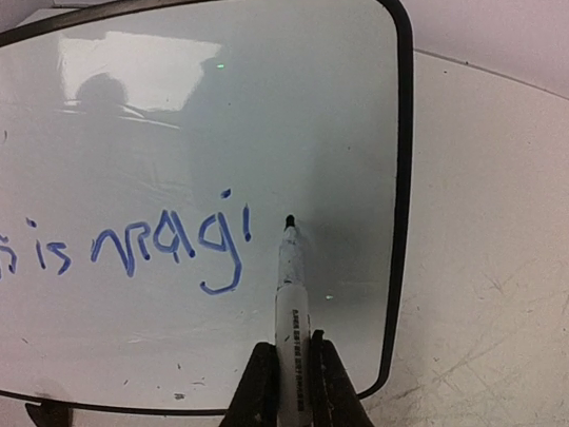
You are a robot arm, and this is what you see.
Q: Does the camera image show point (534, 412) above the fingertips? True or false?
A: false
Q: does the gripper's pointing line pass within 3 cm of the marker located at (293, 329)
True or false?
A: true
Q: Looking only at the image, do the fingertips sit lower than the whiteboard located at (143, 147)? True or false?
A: true
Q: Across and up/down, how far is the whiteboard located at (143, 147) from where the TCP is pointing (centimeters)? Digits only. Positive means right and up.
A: -5.3, 4.4
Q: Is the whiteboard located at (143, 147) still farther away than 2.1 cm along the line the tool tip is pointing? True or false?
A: true
